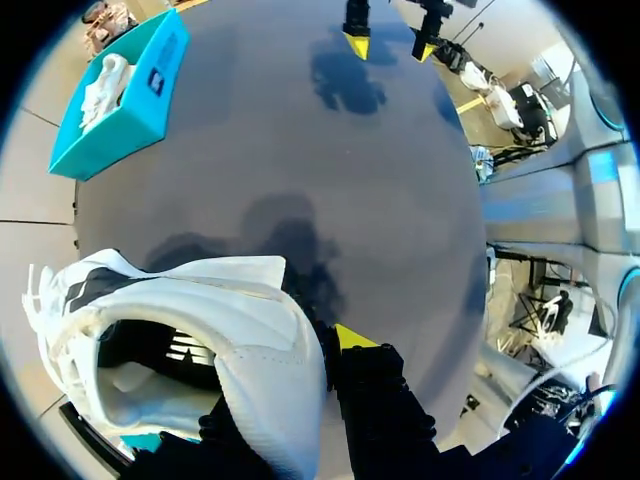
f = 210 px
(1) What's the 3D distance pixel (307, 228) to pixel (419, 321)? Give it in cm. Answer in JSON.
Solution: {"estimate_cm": 27.4}
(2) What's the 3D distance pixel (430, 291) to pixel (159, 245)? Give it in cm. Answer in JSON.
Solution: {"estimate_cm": 50.2}
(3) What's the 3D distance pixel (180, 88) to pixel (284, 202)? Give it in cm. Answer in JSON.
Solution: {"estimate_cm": 36.2}
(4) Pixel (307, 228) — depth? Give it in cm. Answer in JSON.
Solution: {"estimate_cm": 32.4}
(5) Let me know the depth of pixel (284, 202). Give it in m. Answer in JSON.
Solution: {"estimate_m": 0.318}
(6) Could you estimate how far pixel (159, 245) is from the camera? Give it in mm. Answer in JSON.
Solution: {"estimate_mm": 294}
